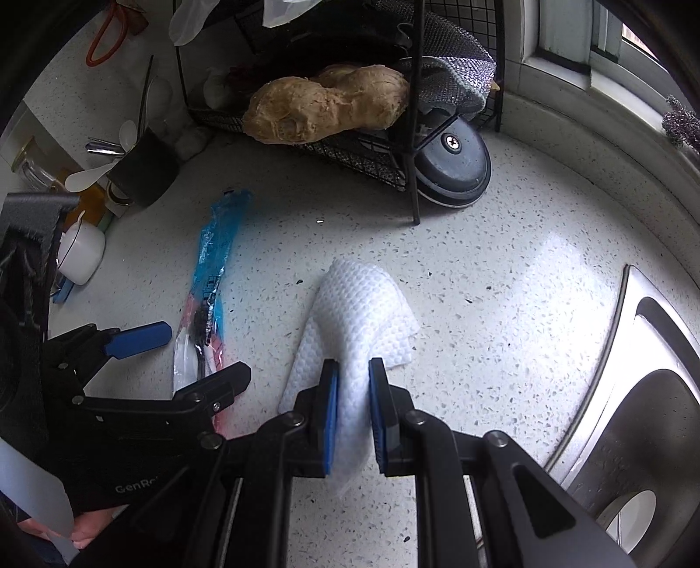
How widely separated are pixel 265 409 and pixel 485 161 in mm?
211

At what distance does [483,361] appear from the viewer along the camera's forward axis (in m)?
0.121

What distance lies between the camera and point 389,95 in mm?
101

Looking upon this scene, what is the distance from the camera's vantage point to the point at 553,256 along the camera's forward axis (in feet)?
0.430

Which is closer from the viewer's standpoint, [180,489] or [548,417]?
[180,489]

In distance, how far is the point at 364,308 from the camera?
119 mm

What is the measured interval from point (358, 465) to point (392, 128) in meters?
0.175

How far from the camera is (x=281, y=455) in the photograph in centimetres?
5.8

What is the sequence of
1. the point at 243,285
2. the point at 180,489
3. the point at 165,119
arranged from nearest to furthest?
the point at 180,489, the point at 243,285, the point at 165,119

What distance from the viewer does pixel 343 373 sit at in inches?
4.30

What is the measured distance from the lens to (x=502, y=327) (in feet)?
0.410

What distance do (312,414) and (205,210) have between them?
0.233 m

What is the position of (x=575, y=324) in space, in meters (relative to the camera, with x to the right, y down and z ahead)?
(0.130, 0.016, 0.113)

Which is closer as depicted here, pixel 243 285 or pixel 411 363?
pixel 411 363

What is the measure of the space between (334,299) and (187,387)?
0.276ft

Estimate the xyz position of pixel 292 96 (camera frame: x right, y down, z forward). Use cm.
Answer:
(-3.1, -10.2, 10.4)

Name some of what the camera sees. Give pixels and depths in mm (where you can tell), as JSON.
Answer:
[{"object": "white textured paper towel", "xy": [354, 319], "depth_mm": 118}, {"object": "steel sink", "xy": [647, 402]}]

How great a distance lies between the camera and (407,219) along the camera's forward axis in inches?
6.45
